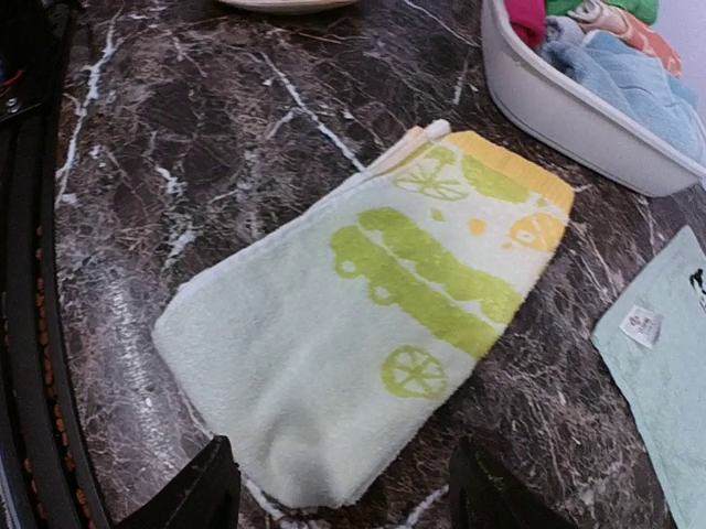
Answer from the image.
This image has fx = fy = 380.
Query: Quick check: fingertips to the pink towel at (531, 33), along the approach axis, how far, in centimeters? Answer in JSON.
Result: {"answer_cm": 34.4}
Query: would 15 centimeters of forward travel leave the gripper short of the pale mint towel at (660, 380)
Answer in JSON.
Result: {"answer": false}
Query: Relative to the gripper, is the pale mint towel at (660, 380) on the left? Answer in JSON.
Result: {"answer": false}
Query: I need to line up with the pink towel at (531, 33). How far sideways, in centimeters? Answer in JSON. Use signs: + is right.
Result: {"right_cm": 20.6}
